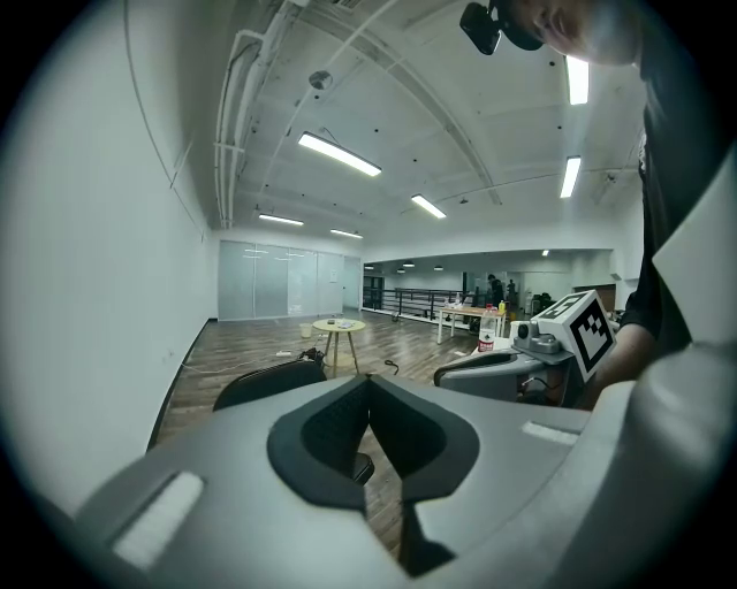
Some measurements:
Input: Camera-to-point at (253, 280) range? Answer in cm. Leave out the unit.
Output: 449
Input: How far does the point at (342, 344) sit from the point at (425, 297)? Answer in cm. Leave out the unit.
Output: 318
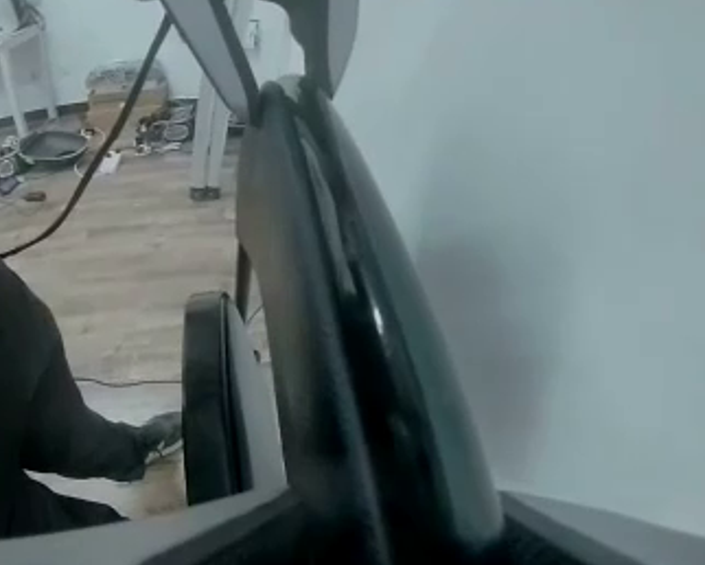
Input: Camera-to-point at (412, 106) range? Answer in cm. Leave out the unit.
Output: 31
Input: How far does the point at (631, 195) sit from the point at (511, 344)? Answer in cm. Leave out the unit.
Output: 11
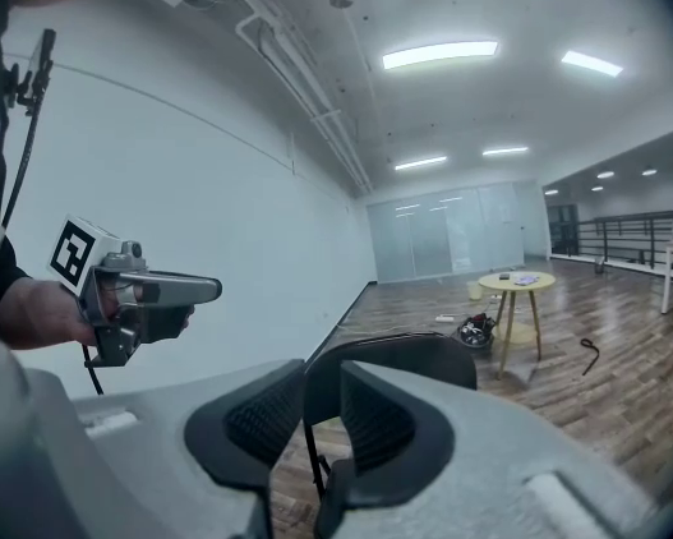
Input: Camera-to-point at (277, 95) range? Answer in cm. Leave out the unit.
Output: 173
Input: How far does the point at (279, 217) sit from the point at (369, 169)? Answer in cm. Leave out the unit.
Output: 427
